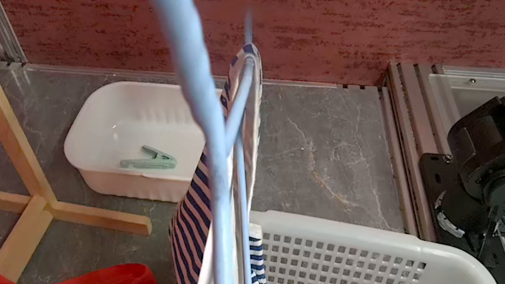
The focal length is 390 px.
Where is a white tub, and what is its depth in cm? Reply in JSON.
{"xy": [139, 188], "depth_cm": 49.8}
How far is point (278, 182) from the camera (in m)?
0.542
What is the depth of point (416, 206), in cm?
51.1
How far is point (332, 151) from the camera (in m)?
0.577
